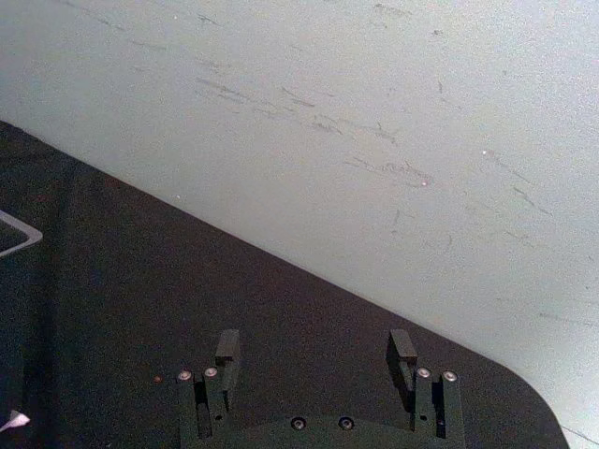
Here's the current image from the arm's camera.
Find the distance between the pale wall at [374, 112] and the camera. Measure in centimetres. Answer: 37.1 centimetres
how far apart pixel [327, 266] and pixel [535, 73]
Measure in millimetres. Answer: 283 millimetres
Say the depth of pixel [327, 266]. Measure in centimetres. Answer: 44.7 centimetres
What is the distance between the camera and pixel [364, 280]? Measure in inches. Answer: 17.3 inches
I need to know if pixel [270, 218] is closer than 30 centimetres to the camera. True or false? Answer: false
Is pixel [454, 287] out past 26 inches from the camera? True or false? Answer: false
